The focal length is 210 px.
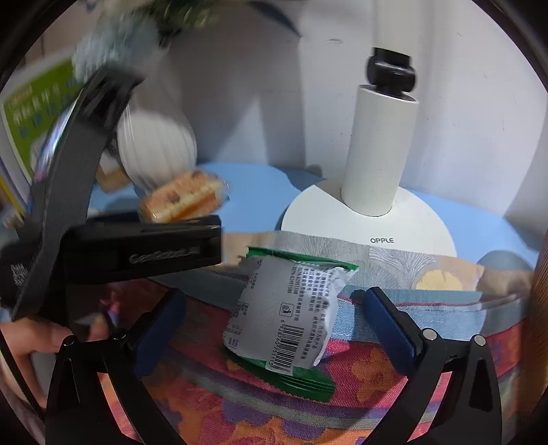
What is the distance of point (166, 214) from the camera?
0.501 feet

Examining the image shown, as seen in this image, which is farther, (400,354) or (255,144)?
(255,144)

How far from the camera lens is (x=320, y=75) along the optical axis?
0.157m

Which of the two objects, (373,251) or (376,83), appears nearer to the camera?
(376,83)

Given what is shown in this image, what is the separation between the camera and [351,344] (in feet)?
0.315

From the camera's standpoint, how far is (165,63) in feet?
0.492

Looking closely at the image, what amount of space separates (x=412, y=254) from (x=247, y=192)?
0.166 m

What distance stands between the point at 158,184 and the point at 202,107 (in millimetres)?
108

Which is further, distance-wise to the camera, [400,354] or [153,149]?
[153,149]

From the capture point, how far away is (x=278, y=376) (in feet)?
0.261

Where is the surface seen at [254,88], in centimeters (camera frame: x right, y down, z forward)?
(-2.1, -14.7, 18.5)

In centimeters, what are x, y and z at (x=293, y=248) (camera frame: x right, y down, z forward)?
(1.3, 1.3, 14.2)

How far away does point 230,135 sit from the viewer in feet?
0.771

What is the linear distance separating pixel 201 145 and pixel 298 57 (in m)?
0.168

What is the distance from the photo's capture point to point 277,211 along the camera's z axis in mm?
199

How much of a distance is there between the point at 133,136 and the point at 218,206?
114 millimetres

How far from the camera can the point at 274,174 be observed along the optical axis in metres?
0.242

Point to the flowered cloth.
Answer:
(393, 376)
